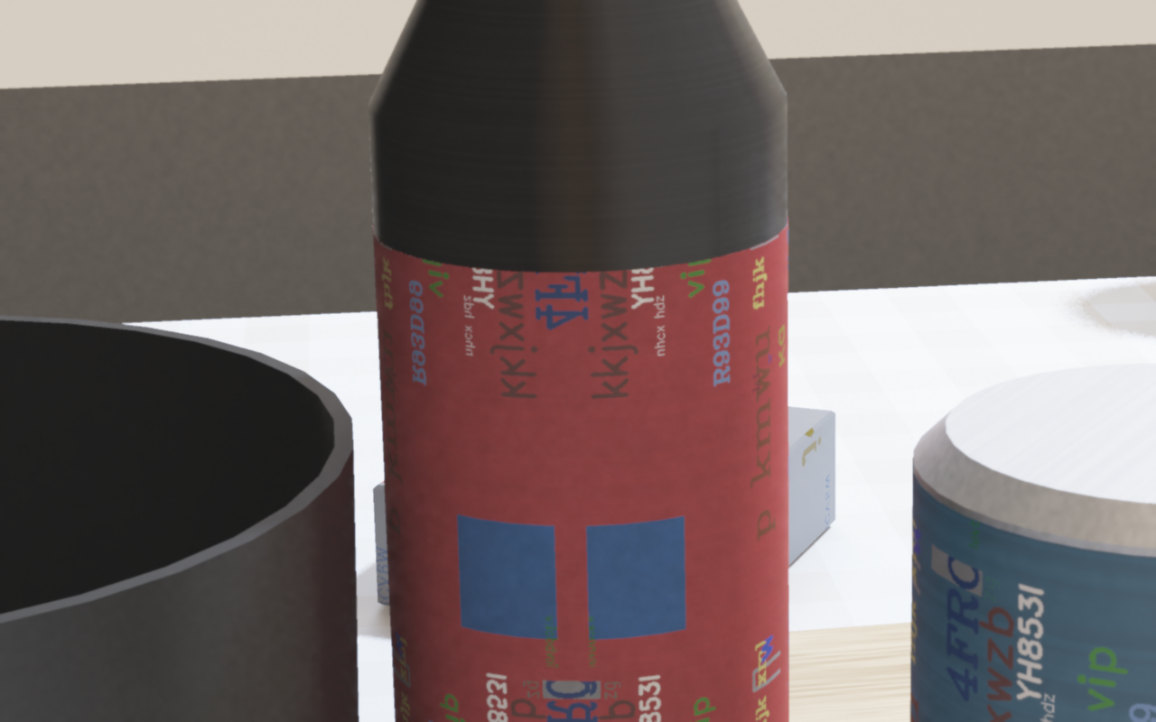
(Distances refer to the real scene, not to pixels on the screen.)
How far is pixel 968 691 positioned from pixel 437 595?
5.38 inches

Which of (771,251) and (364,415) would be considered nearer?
(771,251)

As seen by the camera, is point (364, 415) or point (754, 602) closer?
point (754, 602)

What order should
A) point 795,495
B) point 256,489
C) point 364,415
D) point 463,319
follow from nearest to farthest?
point 463,319, point 256,489, point 795,495, point 364,415

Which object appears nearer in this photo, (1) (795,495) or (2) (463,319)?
(2) (463,319)

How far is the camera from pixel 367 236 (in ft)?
12.564

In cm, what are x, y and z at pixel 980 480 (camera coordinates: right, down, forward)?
(4.7, 1.4, 34.0)

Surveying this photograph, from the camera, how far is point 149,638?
0.392m

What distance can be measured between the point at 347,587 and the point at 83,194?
3.741m

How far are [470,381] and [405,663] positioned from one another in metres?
0.056

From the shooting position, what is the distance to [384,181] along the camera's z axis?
453 mm

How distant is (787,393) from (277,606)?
100 millimetres

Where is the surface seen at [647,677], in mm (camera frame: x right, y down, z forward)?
(11, 50, 457)

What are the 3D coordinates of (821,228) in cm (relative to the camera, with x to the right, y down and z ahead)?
(32.1, -17.5, 380.9)

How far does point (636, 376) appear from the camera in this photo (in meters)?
0.443

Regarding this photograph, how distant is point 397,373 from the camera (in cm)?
46.0

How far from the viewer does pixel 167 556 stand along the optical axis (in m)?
0.522

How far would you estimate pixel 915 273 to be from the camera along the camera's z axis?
3.573 metres

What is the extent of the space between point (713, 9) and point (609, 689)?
108 millimetres

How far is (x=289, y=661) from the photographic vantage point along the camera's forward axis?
0.419 m

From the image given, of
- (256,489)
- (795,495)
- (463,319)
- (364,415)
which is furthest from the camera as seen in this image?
(364,415)

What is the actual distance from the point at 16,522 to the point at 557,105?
158 mm

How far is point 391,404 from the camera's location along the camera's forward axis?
1.523ft
